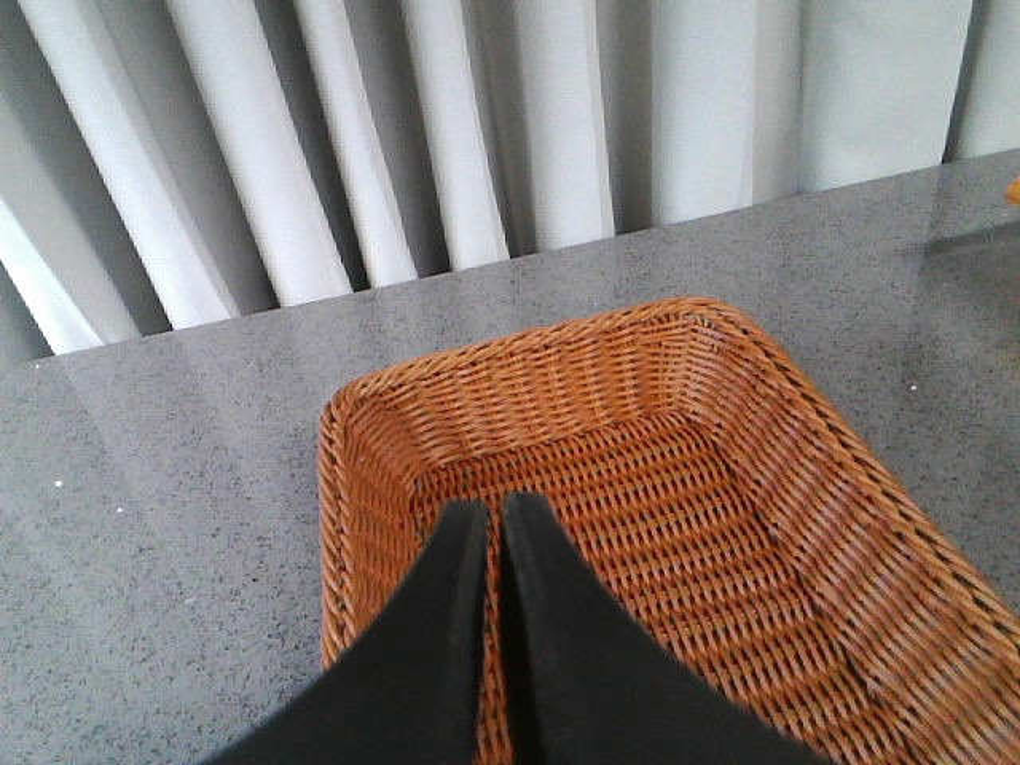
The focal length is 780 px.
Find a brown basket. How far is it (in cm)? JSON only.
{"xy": [717, 493], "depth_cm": 41.6}
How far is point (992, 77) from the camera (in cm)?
65.0
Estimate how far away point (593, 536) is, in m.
0.401
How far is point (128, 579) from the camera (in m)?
0.437
